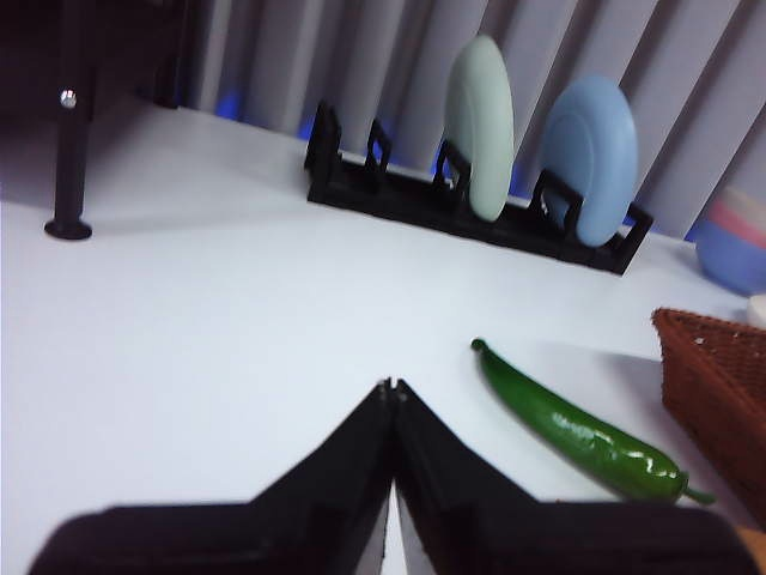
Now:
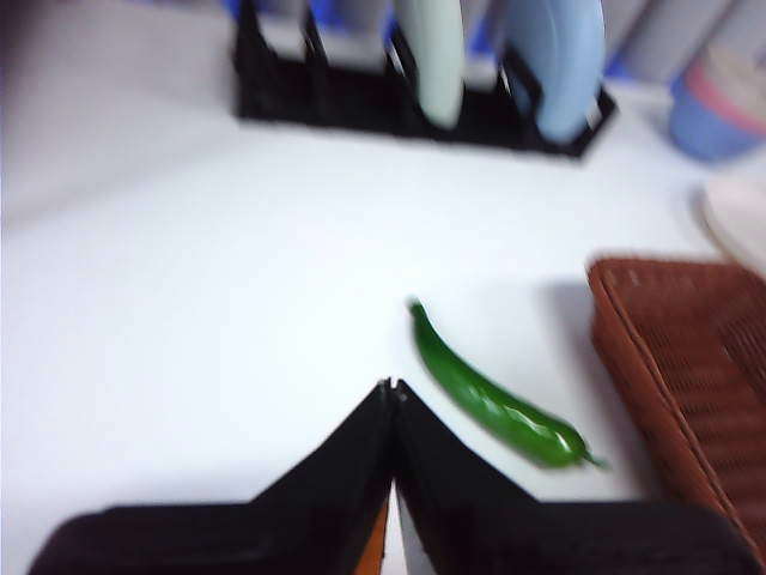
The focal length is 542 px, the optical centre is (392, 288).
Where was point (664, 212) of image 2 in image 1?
hidden
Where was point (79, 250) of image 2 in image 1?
[163, 265]
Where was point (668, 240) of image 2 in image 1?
hidden
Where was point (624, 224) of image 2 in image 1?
hidden
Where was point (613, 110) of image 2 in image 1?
[645, 220]
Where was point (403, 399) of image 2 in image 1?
on the gripper
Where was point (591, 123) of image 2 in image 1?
[625, 234]
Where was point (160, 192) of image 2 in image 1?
[239, 238]
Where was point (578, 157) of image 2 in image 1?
[618, 267]
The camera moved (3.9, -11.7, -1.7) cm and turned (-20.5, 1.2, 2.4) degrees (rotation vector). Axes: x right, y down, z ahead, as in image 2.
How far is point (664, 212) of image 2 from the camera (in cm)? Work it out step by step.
In image 1: hidden, so can't triangulate
Depth by eye ≈ 64.1 cm
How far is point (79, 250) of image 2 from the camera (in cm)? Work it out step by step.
In image 1: (163, 265)
Lens distortion: small
With the camera's turn undone = (163, 265) rotated by (20.5, -1.2, -2.4) degrees = (125, 69)
Disparity in y = 69 − 250 = -181 px
Pixels from centre = 69 − 288 = -219 px
Depth = (focal length × move down − pixels from centre × move ahead) / disparity = (542 × (-11.7) − (-219) × (-1.7)) / (-181) = (-6341.4 − 372.3) / (-181) = -6713.7 / (-181) = 37.1 cm
